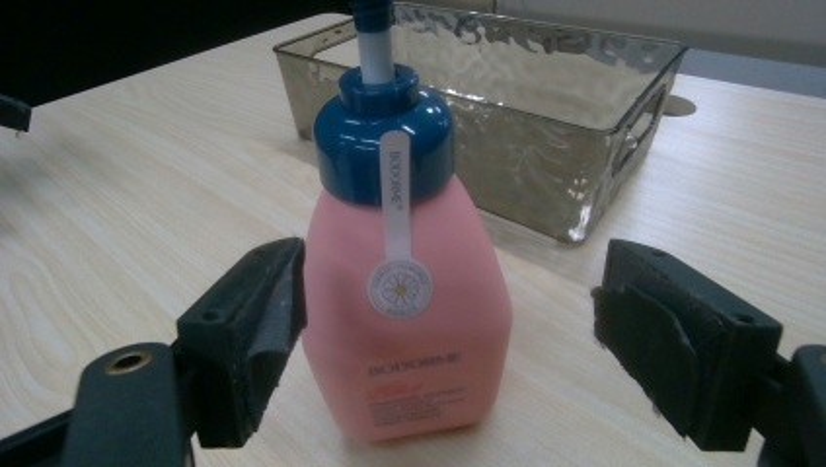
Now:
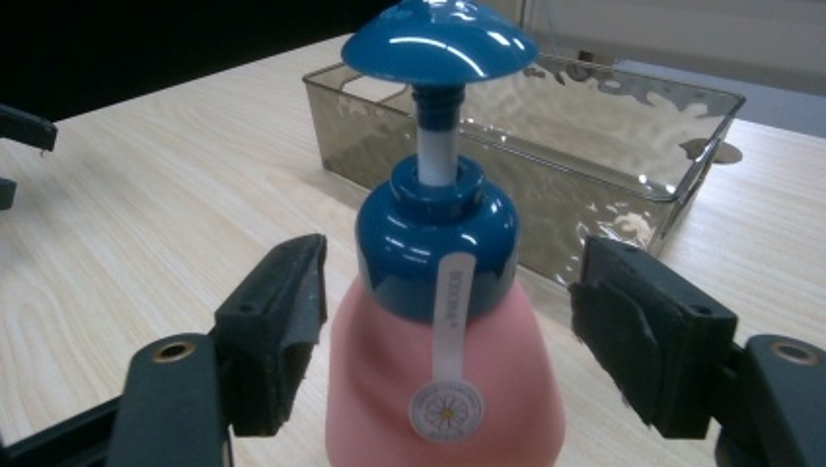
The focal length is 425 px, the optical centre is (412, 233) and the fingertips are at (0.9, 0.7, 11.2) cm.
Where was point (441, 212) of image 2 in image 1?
[383, 107]
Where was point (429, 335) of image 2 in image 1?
[379, 218]
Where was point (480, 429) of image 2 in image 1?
[430, 304]
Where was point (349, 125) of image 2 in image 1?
[321, 92]
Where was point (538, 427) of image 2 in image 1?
[484, 310]
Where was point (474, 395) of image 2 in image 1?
[423, 273]
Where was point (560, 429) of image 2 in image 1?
[508, 316]
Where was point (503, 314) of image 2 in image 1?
[444, 202]
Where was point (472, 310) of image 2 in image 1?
[414, 193]
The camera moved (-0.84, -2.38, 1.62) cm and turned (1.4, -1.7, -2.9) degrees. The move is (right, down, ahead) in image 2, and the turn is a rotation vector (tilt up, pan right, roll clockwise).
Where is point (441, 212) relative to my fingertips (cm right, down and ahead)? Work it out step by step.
Match in image 1: (383, 107)
Lens distortion: small
Corrected for the turn = (383, 107) rotated by (-1.4, 1.7, 2.9) degrees = (402, 117)
Disparity in y = 117 - 212 = -95 px
Pixels from centre = 117 - 233 = -116 px
Depth = (focal length * move down - pixels from centre * move ahead) / disparity = (425 * (-2.38) - (-116) * 1.62) / (-95) = (-1011.5 - (-187.92)) / (-95) = -823.58 / (-95) = 8.7 cm
Right of the camera = (x - centre x) * depth / focal length = (441 - 412) * 8.7 / 425 = 0.6 cm
Down from the camera = (y - centre y) * depth / focal length = (212 - 233) * 8.7 / 425 = -0.4 cm
Offset = (right, down, depth) - fingertips = (0.6, -0.4, 8.7) - (0.9, 0.7, 11.2) = (-0.3, -1.1, -2.5) cm
If I closed now, would that point be between the fingertips? no
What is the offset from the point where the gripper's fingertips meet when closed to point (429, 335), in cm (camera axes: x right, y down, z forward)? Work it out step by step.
Match in image 1: (379, 218)
Lens distortion: small
Corrected for the turn = (379, 218) rotated by (-1.4, 1.7, 2.9) degrees = (392, 227)
Disparity in y = 227 - 335 = -108 px
Pixels from centre = 227 - 233 = -6 px
Depth = (focal length * move down - pixels from centre * move ahead) / disparity = (425 * (-2.38) - (-6) * 1.62) / (-108) = (-1011.5 - (-9.72)) / (-108) = -1001.78 / (-108) = 9.3 cm
Right of the camera = (x - centre x) * depth / focal length = (429 - 412) * 9.3 / 425 = 0.4 cm
Down from the camera = (y - centre y) * depth / focal length = (335 - 233) * 9.3 / 425 = 2.2 cm
Offset = (right, down, depth) - fingertips = (0.4, 2.2, 9.3) - (0.9, 0.7, 11.2) = (-0.5, 1.5, -1.9) cm
If I closed now, would that point be between the fingertips? yes
